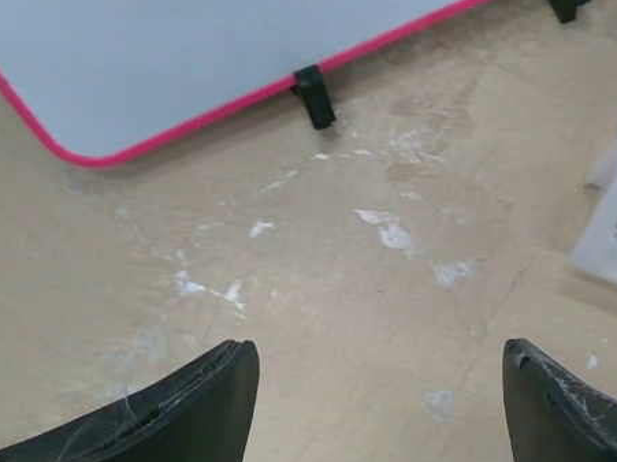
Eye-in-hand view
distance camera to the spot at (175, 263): 13.1 inches
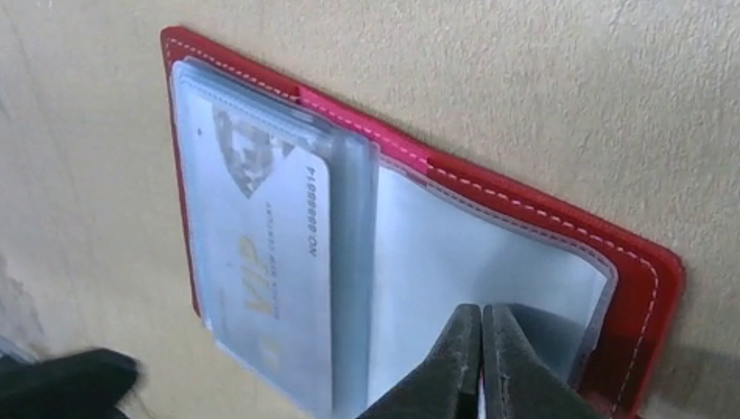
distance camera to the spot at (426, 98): 5.7 inches
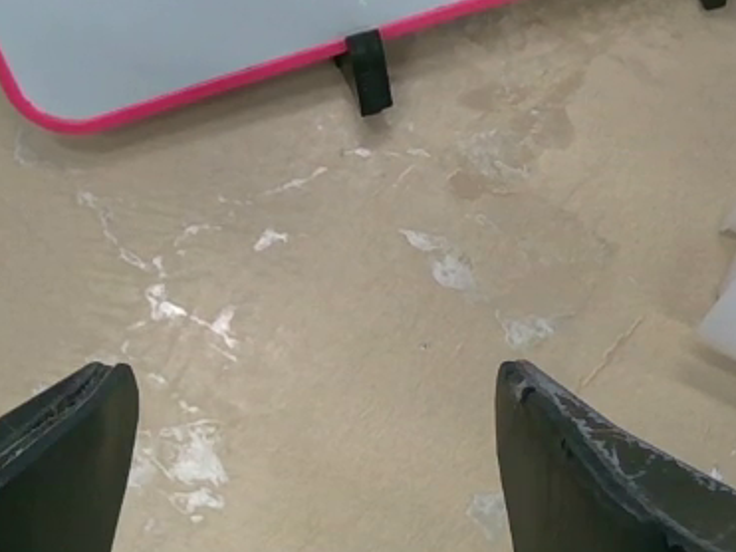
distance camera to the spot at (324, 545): 12.5 inches
